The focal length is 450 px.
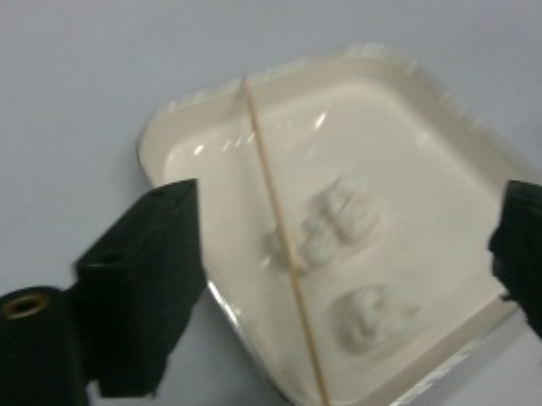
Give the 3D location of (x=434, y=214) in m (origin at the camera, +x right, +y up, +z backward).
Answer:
(0.076, -0.005, -0.201)

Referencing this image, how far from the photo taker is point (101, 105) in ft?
0.727

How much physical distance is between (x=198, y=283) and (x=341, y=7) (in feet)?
0.847

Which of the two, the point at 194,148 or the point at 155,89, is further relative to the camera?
the point at 155,89

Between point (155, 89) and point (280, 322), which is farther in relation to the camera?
point (155, 89)

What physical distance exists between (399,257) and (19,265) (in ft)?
0.486

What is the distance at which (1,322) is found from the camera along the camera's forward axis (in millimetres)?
66

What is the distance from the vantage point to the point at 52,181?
0.638ft

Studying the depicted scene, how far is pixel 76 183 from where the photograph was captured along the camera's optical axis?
19.5 centimetres

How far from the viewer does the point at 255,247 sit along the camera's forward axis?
0.600 feet

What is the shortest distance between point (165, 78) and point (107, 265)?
18.6 centimetres

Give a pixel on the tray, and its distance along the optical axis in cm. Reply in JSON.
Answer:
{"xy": [179, 119], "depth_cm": 20.2}

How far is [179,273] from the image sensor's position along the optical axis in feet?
0.279

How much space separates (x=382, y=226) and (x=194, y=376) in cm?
9.9

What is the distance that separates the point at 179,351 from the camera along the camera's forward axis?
159mm

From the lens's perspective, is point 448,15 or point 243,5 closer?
point 243,5

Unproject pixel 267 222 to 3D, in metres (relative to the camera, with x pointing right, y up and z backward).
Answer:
(-0.001, -0.008, -0.190)

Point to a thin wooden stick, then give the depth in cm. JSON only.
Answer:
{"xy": [286, 245], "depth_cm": 18.4}

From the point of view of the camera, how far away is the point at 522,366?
16.6 cm
